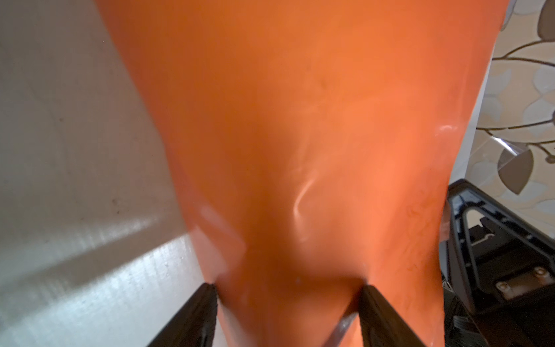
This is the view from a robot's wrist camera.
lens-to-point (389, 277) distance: 10.7 cm
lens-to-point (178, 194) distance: 11.0 cm
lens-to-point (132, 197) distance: 9.9 cm
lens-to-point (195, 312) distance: 7.8 cm
